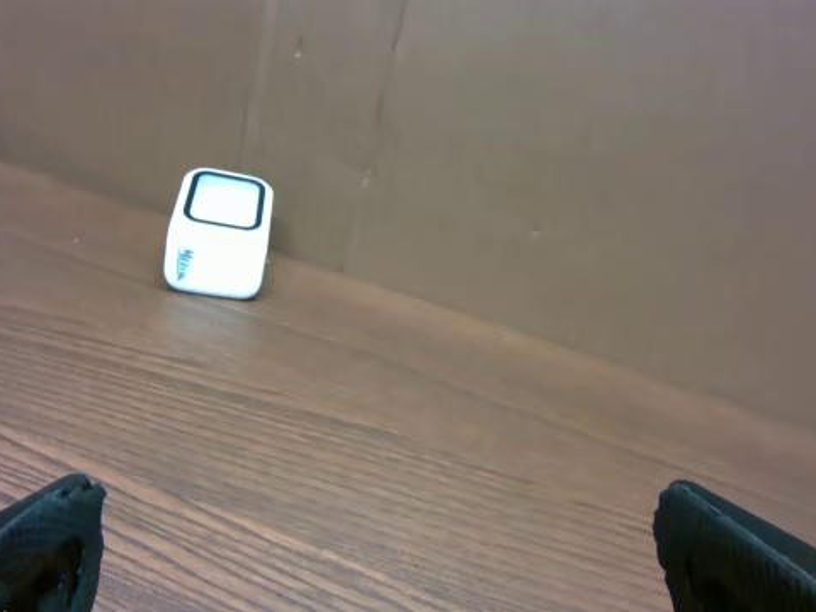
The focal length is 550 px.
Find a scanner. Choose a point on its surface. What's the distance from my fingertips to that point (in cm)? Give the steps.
Where the fingertips would meet: pixel (391, 506), depth ≈ 9.5 cm
Scanner: pixel (218, 237), depth ≈ 50.5 cm
Forward = object depth - fingertip depth = 50.5 - 9.5 = 41.0 cm
Right of the fingertips ≈ -15.9 cm
Down from the fingertips ≈ -9.6 cm
Distance = √(forward² + right² + down²) = √(41.0² + (-15.9)² + (-9.6)²) = 45.0 cm
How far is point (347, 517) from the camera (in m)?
0.329
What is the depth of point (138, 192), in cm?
68.4
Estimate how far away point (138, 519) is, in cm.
29.1
